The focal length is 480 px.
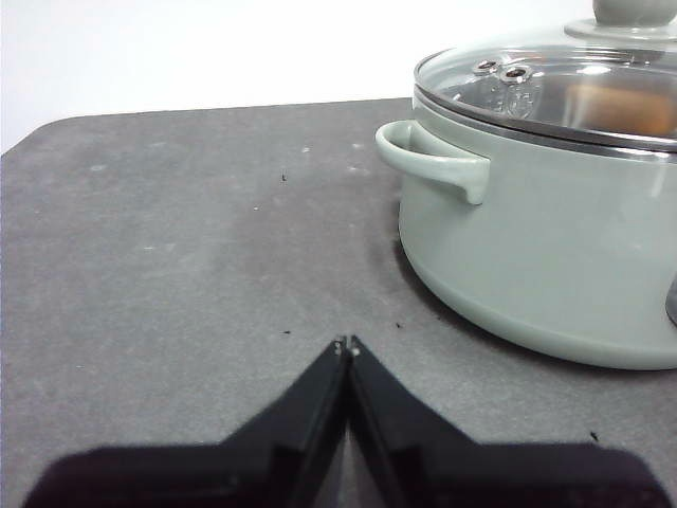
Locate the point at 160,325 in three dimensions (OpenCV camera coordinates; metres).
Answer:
(-0.124, 0.047, 0.320)

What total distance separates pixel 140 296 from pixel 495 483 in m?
0.337

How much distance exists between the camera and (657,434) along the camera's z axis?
241 millimetres

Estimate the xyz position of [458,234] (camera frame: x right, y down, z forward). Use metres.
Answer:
(0.062, -0.011, 0.265)

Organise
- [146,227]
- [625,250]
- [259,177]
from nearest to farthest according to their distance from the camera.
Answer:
[625,250], [146,227], [259,177]

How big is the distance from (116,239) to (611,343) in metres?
0.379

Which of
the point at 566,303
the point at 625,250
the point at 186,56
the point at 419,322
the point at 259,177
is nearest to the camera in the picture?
the point at 625,250

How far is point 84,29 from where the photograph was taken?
0.671 metres

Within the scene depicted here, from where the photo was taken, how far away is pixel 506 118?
223mm

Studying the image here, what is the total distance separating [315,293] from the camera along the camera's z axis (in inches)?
13.65

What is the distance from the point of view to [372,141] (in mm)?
607

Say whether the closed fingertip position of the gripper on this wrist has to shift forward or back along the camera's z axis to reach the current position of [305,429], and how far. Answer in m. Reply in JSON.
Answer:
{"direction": "back", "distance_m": 0.050}

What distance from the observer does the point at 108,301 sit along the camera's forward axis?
0.343m

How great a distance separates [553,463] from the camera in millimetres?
54

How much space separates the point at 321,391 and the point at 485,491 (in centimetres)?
5.0

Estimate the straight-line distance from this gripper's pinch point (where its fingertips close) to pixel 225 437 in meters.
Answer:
0.144

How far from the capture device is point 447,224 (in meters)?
0.270

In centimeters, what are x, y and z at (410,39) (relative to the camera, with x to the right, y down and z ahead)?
(9.9, -33.0, 73.9)

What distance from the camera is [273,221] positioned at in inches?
17.20

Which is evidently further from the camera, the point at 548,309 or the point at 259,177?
the point at 259,177

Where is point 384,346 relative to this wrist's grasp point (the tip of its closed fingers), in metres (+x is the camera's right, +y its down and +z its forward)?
(0.024, 0.031, 0.167)

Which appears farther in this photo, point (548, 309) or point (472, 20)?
point (472, 20)

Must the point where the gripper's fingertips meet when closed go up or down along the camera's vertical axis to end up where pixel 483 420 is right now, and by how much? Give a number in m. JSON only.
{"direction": "down", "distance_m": 0.060}

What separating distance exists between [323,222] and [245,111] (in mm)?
377

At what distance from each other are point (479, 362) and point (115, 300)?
0.253 m

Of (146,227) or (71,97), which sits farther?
(71,97)

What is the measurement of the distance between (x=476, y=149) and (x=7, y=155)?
60.8 centimetres
